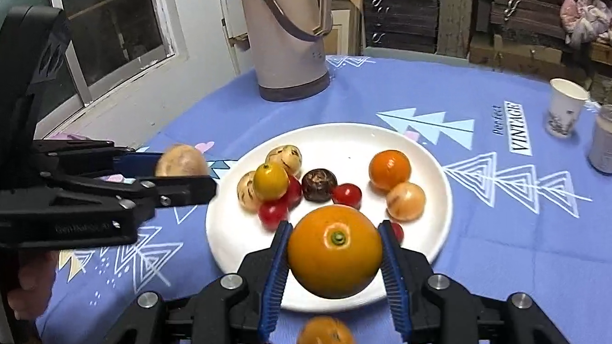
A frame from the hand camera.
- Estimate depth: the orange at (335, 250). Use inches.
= 3.8
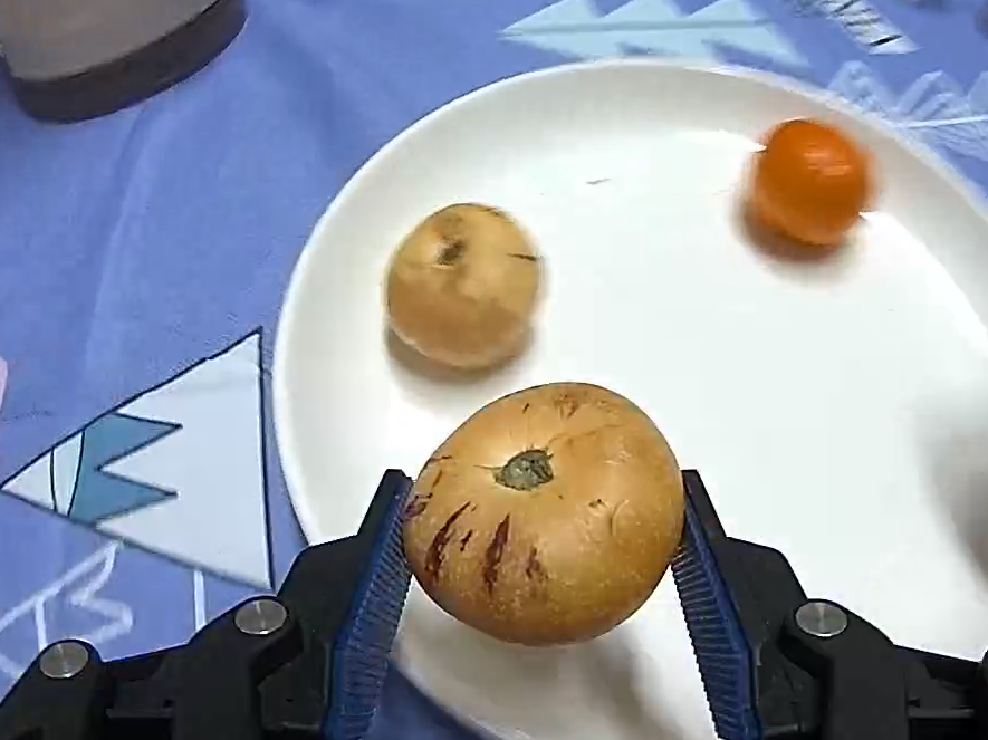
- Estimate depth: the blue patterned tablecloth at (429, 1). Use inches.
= 14.5
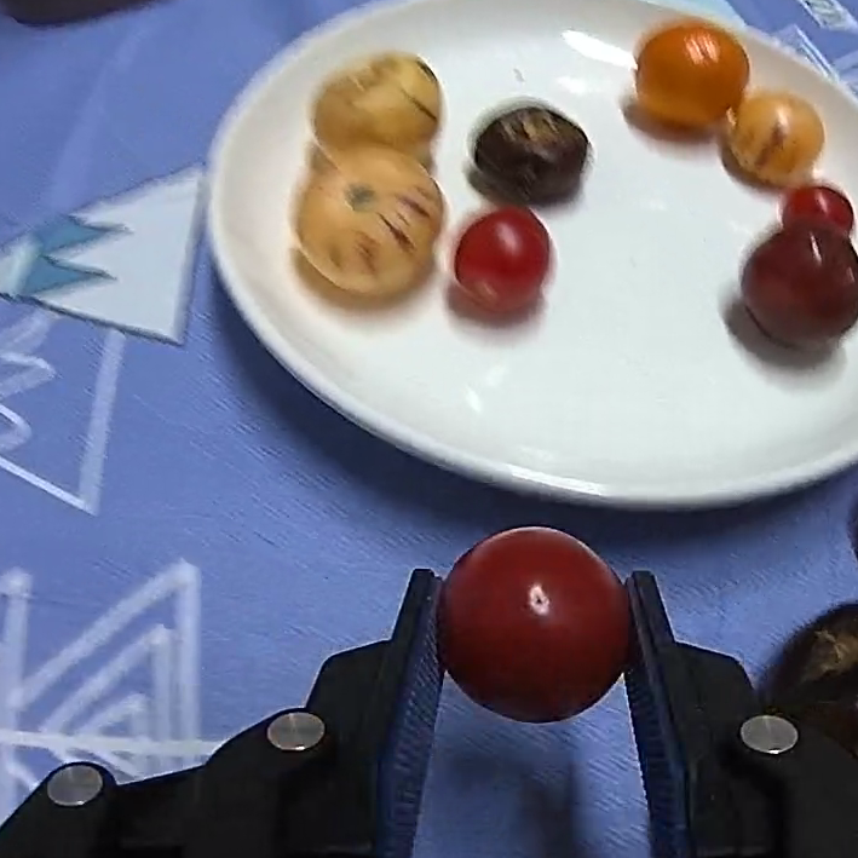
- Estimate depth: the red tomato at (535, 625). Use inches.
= 4.0
